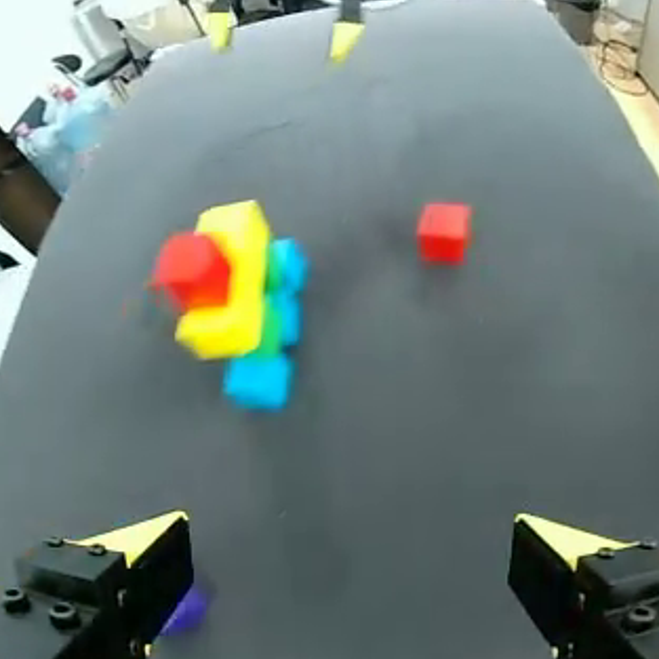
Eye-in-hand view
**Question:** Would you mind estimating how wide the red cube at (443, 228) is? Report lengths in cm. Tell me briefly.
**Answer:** The true width of the red cube at (443, 228) is 3.7 cm.

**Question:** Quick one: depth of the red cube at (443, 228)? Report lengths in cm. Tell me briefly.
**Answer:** The red cube at (443, 228) sits 29.8 cm from the camera.

